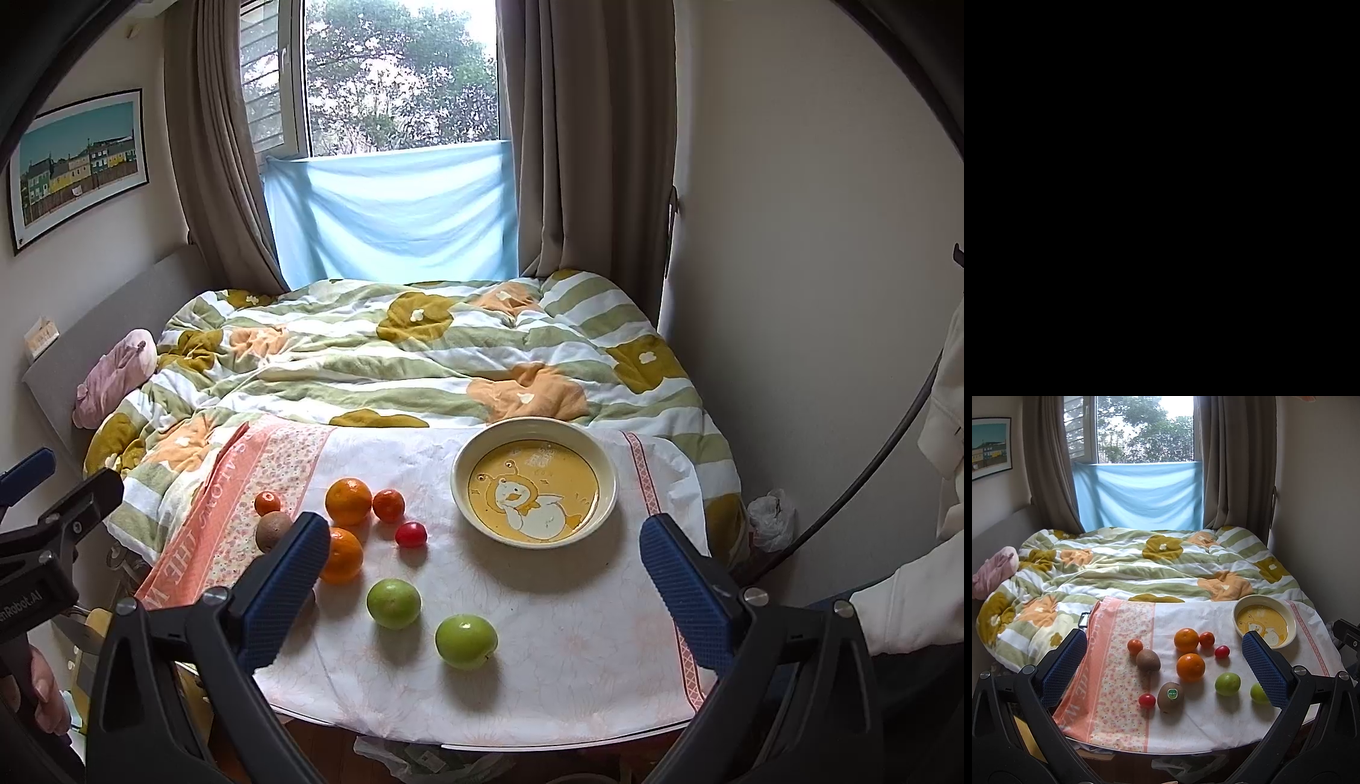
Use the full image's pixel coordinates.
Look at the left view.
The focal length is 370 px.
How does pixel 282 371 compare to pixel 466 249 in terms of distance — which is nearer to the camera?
pixel 282 371

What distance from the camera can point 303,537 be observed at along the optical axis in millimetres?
93

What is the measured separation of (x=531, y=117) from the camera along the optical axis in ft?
3.115

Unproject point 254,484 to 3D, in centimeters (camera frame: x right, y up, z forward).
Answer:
(-33.3, -10.5, 45.5)

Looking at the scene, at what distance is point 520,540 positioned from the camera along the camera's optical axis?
386mm

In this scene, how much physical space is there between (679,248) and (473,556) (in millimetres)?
1336

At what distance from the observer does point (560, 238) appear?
46.56 inches

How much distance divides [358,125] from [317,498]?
154.2cm

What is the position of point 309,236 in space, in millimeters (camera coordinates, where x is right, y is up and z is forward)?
(-809, 815, 1441)

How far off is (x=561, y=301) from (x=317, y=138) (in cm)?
129.3

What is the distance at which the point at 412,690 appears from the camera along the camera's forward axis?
266 millimetres

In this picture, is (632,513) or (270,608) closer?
(270,608)

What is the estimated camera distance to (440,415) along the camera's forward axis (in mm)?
827

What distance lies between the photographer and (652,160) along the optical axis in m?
1.042

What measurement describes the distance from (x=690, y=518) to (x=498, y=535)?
0.231 meters

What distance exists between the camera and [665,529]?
96mm

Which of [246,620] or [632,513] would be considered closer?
[246,620]
